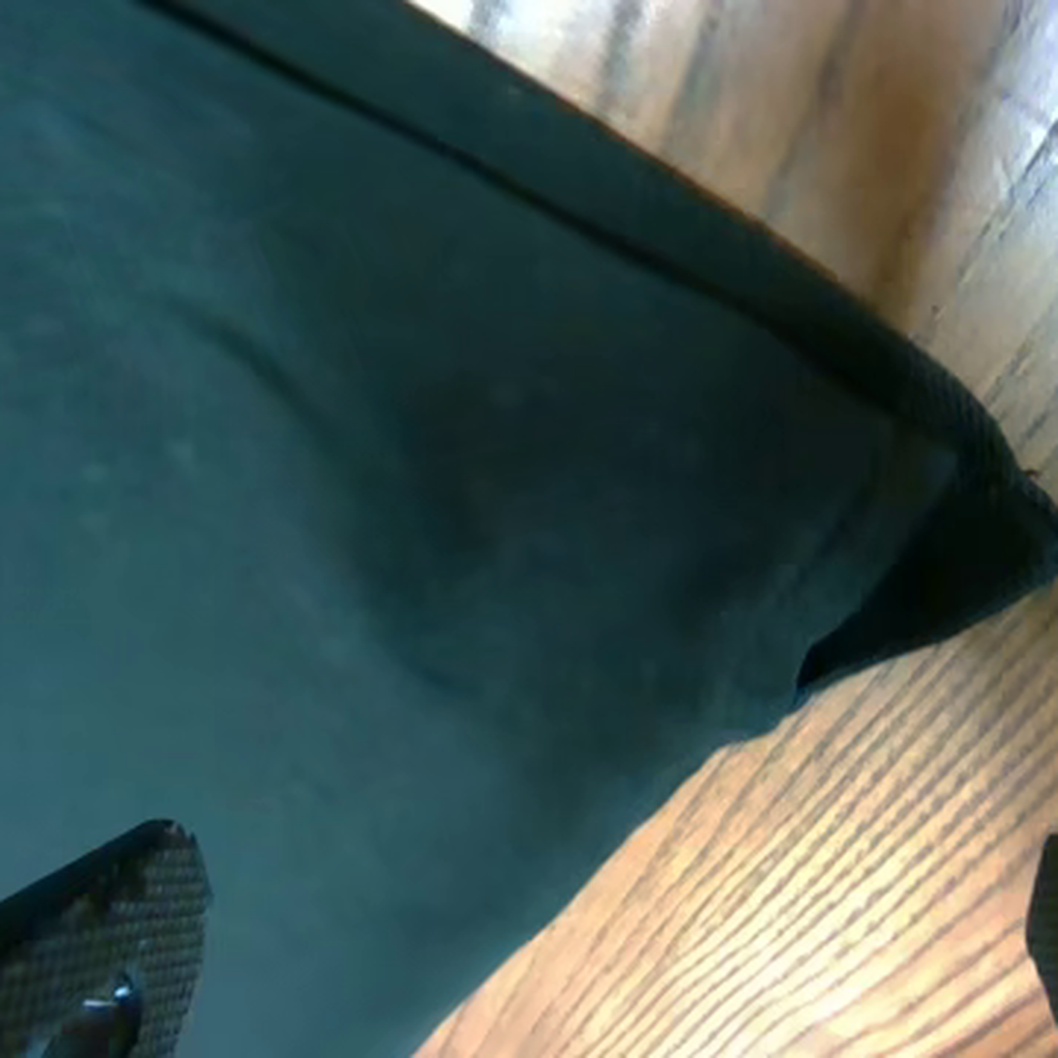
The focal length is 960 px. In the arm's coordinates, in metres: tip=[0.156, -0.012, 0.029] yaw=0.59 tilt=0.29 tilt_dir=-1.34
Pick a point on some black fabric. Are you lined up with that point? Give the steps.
Black fabric: pixel (321, 480)
Spot straight below the gripper: (650, 591)
Offset right in the image ≈ -0.042 m
Offset up in the image ≈ 0.015 m
Image right, in the arm's axes = (cos(yaw), sin(yaw)) = (cos(0.59), sin(0.59)) = (0.831, 0.556)
Image up, in the arm's axes = (-sin(yaw), cos(yaw)) = (-0.556, 0.831)
Move = offset right × image right + offset up × image up = -0.042 × (0.831, 0.556) + 0.015 × (-0.556, 0.831) = (-0.043, -0.011) m
Target = tip + move = (0.156, -0.012) + (-0.043, -0.011) = (0.113, -0.023) m
Length of the move = √((-0.043)² + (-0.011)²) = 0.044 m
Lined up (within 0.02 m)? 0.044 ≥ 0.02, so no
